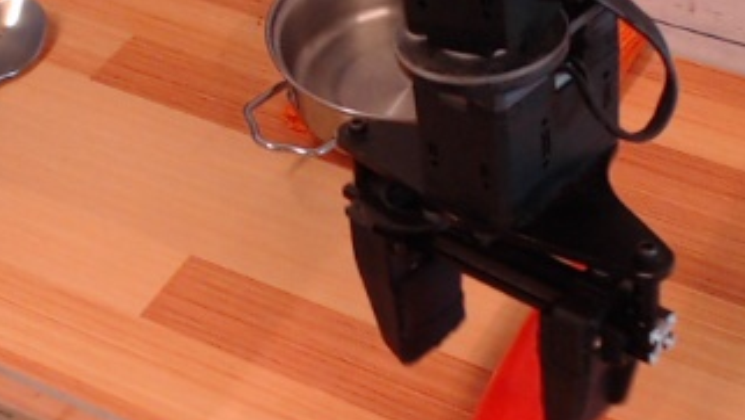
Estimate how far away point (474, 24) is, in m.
0.307
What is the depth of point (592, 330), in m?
0.330
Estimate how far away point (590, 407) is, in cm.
34.8
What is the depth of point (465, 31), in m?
0.309
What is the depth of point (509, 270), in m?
0.352
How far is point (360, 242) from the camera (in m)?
0.376
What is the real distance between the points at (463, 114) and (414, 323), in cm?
8.8
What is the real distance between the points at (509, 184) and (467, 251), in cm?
3.7
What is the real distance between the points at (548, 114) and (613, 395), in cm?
8.4
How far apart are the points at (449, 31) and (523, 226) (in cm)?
5.2
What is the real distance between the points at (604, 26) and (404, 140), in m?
0.063
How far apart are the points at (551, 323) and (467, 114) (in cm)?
5.4
